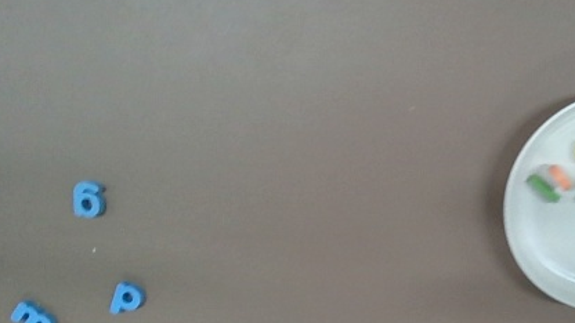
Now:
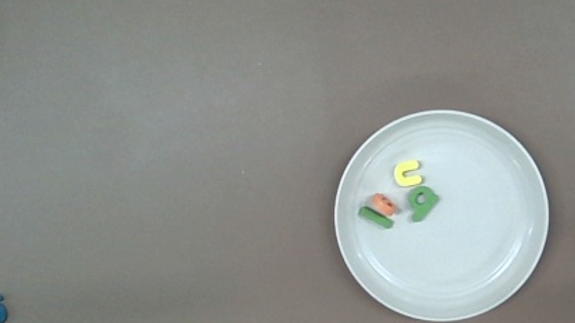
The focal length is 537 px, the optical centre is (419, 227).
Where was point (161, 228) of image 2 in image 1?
[304, 150]
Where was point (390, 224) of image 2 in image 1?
[555, 198]
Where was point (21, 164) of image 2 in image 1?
[160, 45]
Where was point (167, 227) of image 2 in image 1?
[312, 150]
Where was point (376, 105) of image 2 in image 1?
out of view
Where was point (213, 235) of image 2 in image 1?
[361, 170]
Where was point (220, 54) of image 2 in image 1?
out of view
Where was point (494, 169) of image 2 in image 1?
out of view
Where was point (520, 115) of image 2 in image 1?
out of view
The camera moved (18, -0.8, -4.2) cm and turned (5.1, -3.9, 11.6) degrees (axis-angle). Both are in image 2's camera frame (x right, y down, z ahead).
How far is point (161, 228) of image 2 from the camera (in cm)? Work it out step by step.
In image 1: (304, 150)
Lens distortion: small
Without the rotation = (304, 150) rotated by (-5.1, 3.9, -11.6) degrees = (334, 219)
Disparity in x = 334 - 161 = 173 px
Pixels from centre = 334 - 419 = -85 px
Depth = (focal length * move right - pixels from centre * move ahead) / disparity = (537 * 18 - (-85) * (-4.2)) / 173 = (9666 - 357) / 173 = 9309 / 173 = 53.8 cm
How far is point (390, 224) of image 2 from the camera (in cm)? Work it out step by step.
In image 1: (555, 198)
Lens distortion: small
Without the rotation = (555, 198) rotated by (-5.1, 3.9, -11.6) degrees = (590, 214)
Disparity in x = 590 - 390 = 200 px
Pixels from centre = 590 - 419 = 171 px
Depth = (focal length * move right - pixels from centre * move ahead) / disparity = (537 * 18 - 171 * (-4.2)) / 200 = (9666 - (-718.2)) / 200 = 10384.2 / 200 = 51.9 cm
